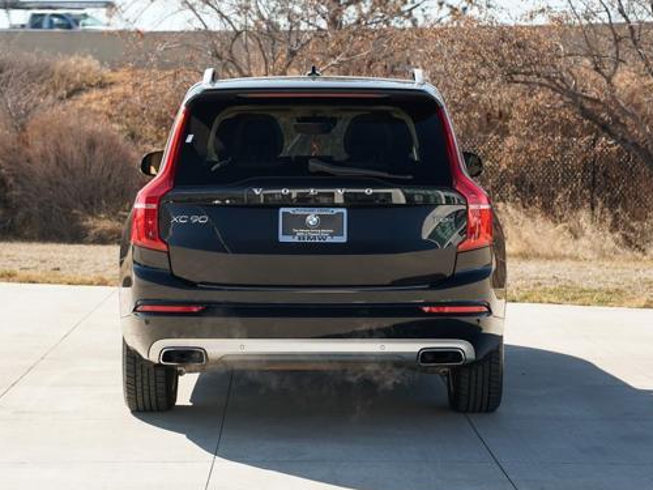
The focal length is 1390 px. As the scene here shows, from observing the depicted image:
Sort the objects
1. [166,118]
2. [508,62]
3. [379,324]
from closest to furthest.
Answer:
[379,324]
[508,62]
[166,118]

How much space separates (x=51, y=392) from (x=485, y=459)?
2.91 metres

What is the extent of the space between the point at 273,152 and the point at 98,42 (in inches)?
1631

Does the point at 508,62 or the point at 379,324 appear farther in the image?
the point at 508,62

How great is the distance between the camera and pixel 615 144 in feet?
69.0

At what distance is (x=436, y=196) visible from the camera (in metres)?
6.89

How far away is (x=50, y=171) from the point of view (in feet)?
73.9

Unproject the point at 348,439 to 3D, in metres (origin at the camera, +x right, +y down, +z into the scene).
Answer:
(0.11, 1.01, 7.19)

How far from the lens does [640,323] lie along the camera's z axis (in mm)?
11582

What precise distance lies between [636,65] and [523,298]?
25.6 feet

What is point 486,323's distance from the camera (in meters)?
7.00

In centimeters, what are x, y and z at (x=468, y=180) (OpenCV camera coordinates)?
(72, -32, 703)

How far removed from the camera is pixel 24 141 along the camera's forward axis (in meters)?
23.3

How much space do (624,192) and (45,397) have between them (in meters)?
14.3

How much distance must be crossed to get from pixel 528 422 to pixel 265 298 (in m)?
1.78

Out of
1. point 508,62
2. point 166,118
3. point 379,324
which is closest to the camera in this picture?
point 379,324

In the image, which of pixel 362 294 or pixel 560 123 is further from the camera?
pixel 560 123

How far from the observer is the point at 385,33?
936 inches

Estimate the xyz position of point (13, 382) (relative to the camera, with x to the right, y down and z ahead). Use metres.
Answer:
(-1.96, 0.86, 8.68)

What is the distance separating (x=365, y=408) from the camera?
804 centimetres

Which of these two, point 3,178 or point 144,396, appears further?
point 3,178

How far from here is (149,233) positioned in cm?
695

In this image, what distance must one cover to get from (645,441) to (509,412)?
919 millimetres
